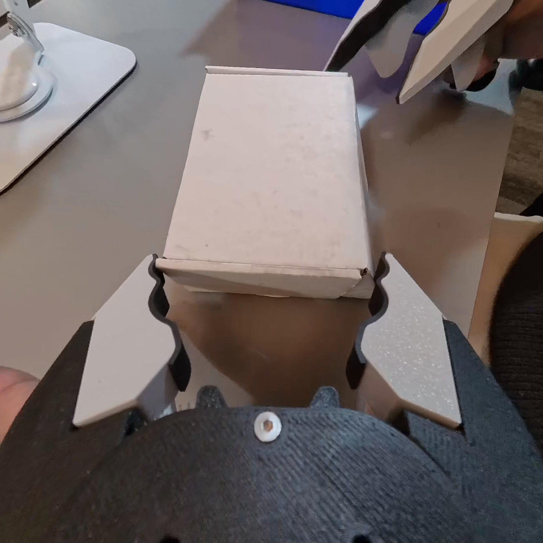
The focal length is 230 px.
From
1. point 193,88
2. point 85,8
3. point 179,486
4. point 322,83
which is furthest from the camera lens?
point 85,8

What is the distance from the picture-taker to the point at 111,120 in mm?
225

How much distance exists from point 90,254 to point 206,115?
13.5 centimetres

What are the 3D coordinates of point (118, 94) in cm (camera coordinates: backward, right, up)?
(-23.7, -15.9, 18.4)

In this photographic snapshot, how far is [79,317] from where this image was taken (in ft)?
0.525

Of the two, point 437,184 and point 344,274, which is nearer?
point 344,274

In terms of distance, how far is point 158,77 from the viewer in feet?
0.808

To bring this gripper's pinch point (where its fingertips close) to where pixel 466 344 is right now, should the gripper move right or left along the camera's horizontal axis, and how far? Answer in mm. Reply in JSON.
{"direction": "right", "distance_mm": 63}

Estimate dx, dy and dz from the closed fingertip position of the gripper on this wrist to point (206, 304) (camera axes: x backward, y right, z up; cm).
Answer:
(-1.0, -4.7, -3.8)

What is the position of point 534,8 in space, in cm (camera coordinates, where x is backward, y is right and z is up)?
(-14.8, 17.0, 17.0)

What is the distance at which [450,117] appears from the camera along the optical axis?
0.220 meters

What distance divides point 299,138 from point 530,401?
0.837 ft

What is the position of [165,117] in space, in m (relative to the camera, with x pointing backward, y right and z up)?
(-0.226, -0.105, 0.153)

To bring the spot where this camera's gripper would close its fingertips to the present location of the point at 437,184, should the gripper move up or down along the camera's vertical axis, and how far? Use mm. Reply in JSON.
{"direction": "up", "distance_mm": 60}

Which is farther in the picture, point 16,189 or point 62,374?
point 16,189

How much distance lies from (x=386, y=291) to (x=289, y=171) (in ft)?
0.275

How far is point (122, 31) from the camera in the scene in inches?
10.81

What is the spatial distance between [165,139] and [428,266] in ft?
0.831

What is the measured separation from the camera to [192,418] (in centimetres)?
5.1

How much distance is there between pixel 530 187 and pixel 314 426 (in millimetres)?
1628

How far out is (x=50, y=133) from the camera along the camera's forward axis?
21.5 cm

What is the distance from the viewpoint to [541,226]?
272mm

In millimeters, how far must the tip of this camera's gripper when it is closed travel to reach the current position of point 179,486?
124

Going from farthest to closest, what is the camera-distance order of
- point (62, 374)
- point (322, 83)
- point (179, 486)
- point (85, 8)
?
1. point (85, 8)
2. point (322, 83)
3. point (62, 374)
4. point (179, 486)

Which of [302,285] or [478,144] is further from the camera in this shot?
[478,144]

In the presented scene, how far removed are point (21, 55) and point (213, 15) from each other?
0.219 metres

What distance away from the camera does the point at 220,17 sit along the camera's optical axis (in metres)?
0.282
